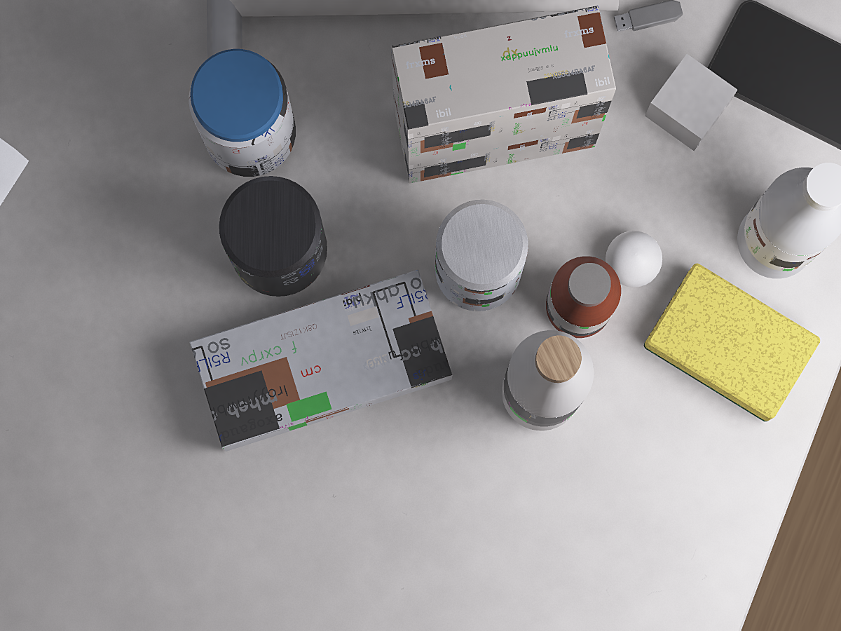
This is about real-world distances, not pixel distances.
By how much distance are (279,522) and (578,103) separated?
398 millimetres

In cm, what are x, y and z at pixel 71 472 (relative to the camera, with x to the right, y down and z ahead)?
(-26.4, 11.9, 175.8)

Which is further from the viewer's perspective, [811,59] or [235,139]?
[811,59]

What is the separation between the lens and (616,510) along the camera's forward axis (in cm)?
175.4

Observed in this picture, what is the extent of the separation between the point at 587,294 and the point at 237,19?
1.174ft

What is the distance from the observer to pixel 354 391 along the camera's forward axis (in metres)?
1.730

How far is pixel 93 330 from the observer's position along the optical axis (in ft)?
5.814

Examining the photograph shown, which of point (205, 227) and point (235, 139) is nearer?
point (235, 139)

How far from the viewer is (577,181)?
5.862 ft

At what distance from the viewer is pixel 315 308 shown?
1738 millimetres

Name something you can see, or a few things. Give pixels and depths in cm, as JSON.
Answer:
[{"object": "sponge", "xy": [732, 343], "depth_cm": 173.8}, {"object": "can", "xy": [273, 235], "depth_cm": 167.0}]

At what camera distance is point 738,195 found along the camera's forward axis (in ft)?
5.857

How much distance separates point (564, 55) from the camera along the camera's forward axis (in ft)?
5.228

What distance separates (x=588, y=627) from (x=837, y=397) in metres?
0.989

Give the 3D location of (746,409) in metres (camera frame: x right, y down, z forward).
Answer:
(0.247, 0.071, 1.759)

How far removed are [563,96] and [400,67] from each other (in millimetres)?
114

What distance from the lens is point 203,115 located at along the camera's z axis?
1654 millimetres

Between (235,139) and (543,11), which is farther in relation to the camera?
(543,11)
